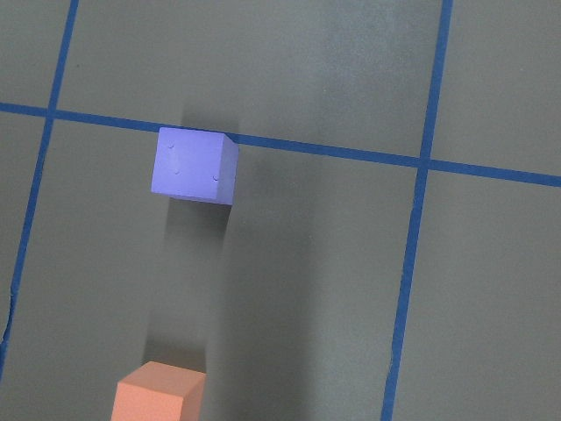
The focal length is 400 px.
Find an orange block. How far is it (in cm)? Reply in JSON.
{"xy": [159, 391], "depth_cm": 34.5}
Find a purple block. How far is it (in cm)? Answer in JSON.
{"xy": [195, 166], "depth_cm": 36.0}
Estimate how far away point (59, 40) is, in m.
0.452
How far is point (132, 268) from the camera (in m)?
0.422
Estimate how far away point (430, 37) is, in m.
0.404
